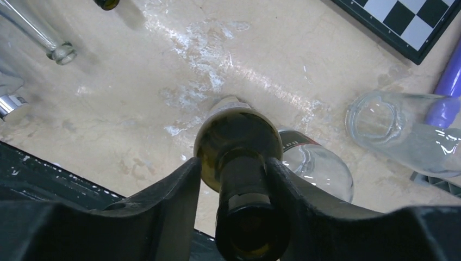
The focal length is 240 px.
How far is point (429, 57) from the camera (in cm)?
37.0
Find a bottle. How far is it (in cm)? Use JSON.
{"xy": [312, 162], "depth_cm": 24.4}
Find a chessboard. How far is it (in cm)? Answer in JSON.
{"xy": [409, 22], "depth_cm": 33.9}
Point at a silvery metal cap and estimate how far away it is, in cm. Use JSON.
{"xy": [14, 107], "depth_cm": 29.6}
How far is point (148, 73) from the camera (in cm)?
35.4
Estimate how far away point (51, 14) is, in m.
0.330
